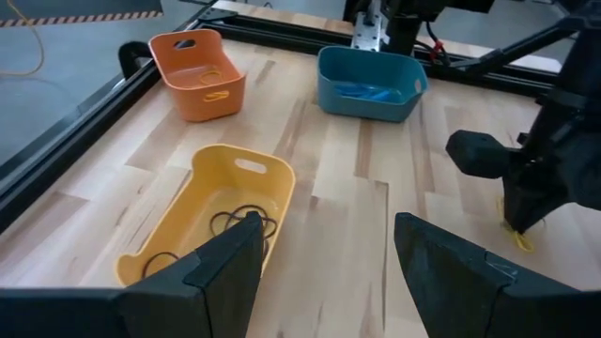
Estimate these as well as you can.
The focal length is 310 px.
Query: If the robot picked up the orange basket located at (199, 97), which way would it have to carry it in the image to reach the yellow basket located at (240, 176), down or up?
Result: down
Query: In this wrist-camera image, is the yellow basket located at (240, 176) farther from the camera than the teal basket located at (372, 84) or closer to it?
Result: closer
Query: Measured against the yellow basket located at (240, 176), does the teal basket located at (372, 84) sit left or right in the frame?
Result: right
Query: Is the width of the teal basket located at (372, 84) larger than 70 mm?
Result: yes
